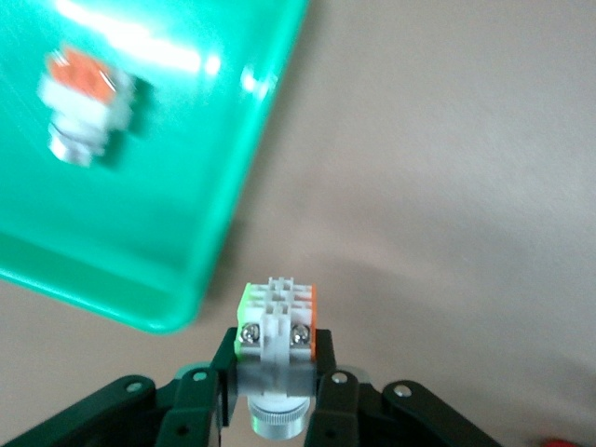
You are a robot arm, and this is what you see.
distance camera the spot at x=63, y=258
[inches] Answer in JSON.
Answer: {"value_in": 9.9}
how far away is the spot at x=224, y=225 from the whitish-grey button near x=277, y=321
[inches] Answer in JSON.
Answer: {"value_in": 4.5}
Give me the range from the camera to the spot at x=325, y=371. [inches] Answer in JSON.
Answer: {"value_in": 4.9}
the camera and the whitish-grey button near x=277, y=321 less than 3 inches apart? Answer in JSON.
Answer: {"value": false}
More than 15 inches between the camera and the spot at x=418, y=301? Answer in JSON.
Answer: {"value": false}
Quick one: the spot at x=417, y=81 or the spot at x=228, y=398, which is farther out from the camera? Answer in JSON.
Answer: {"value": "spot at x=417, y=81"}
